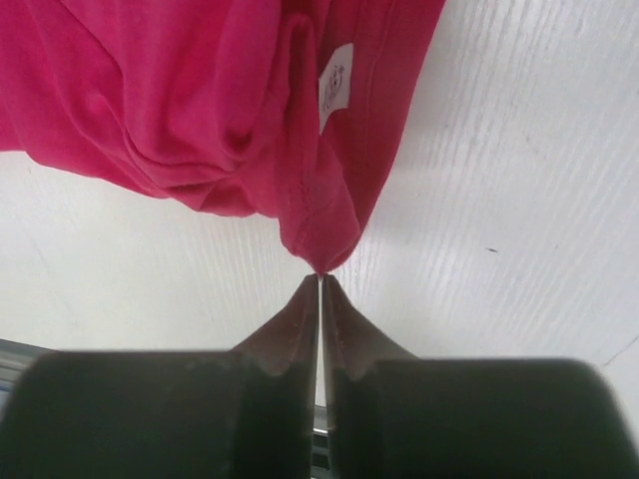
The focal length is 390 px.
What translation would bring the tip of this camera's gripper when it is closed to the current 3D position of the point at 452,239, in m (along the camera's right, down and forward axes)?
(0.066, -0.020, 0.041)

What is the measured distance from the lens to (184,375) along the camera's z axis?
3.3cm

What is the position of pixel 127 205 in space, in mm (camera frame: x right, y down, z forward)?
(-110, -23, 220)

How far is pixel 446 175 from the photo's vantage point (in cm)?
17.0

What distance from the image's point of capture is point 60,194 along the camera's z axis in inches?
8.88

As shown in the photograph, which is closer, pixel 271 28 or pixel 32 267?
pixel 271 28

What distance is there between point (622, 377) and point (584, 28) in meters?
0.201

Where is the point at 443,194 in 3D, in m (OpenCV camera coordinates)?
(0.056, -0.023, 0.176)

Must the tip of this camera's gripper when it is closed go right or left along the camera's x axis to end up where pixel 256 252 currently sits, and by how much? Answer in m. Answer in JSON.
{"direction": "left", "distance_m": 0.036}

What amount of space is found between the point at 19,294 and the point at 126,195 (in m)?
0.168

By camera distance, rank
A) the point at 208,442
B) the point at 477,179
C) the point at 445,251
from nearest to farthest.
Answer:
the point at 208,442 < the point at 477,179 < the point at 445,251

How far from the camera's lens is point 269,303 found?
248 millimetres

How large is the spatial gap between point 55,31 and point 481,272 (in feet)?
0.691

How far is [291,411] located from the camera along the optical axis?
5.1 centimetres

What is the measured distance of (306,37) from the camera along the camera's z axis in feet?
0.395

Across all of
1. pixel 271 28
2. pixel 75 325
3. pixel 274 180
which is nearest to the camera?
pixel 271 28

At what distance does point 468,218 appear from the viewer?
18.1 cm

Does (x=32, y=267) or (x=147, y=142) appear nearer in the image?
(x=147, y=142)

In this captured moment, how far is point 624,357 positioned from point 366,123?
0.199 metres

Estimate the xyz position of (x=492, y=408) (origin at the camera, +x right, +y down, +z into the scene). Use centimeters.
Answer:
(1.4, 1.3, 3.1)

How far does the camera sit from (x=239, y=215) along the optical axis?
0.582 feet

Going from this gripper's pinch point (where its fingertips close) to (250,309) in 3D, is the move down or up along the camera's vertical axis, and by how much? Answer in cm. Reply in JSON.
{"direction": "down", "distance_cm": 2.5}

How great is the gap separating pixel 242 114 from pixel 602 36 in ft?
0.402

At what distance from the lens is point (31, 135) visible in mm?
168

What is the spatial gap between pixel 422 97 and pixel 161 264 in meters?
0.183

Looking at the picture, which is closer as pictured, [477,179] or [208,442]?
[208,442]

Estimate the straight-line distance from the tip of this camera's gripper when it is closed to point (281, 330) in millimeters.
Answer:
58
